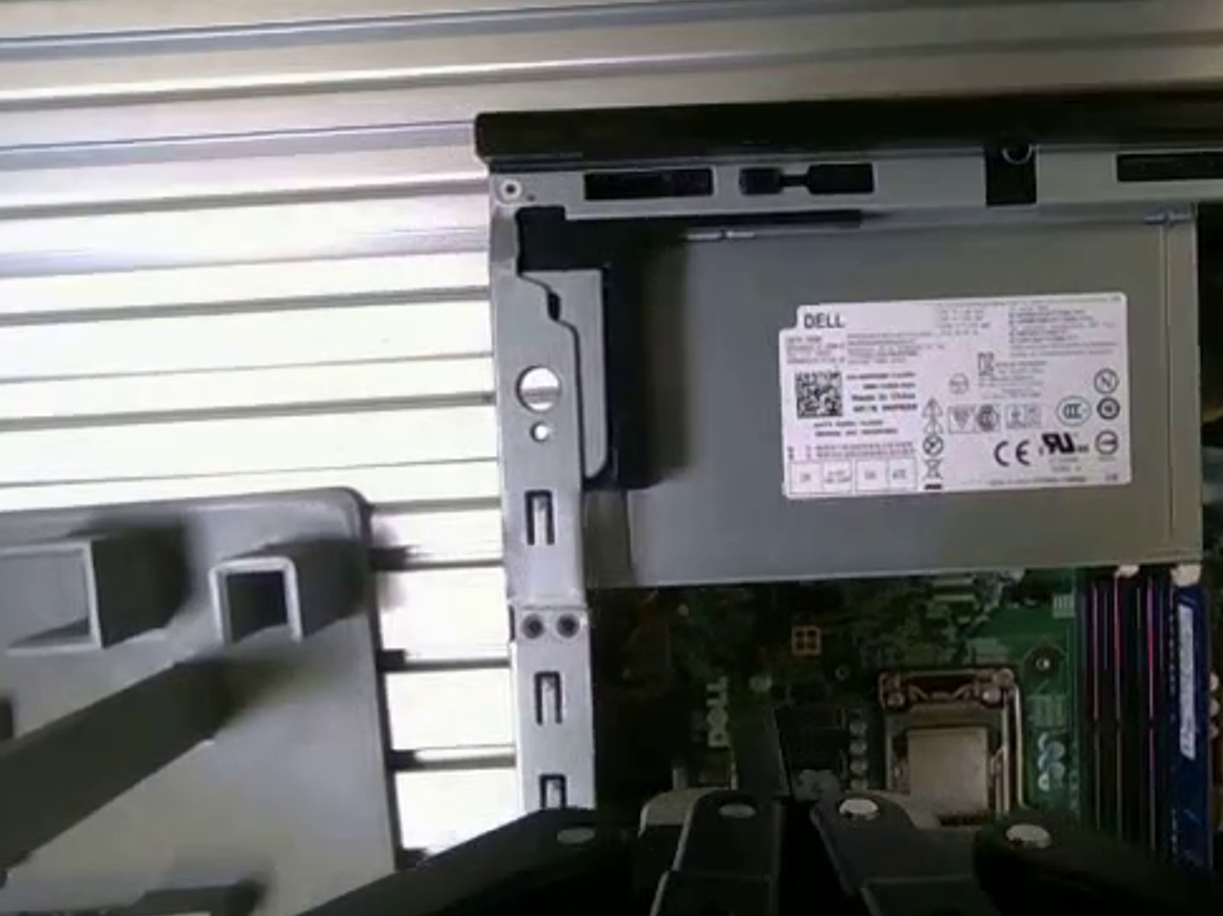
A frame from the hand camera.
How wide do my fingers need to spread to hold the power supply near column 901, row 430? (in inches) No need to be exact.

Around 3 in

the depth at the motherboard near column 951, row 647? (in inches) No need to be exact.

Around 15 in

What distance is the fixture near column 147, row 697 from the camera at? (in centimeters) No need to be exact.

Around 34 cm

